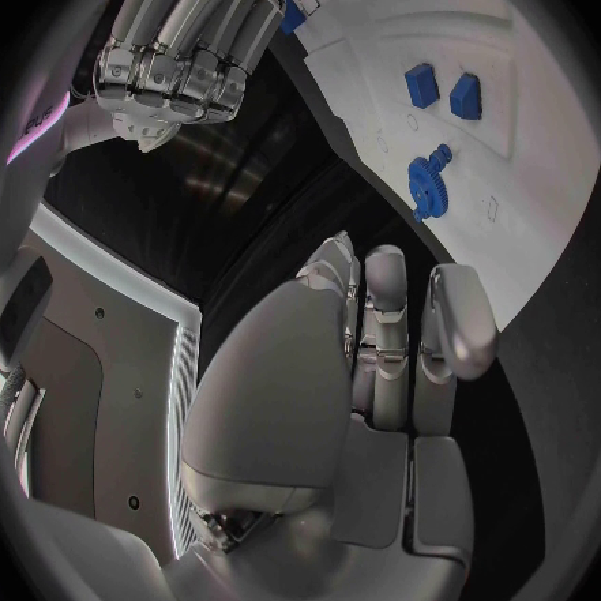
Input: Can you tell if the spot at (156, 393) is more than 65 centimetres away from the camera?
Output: yes
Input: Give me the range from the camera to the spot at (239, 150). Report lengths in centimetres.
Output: 85.0 centimetres
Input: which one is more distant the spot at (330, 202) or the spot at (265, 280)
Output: the spot at (265, 280)
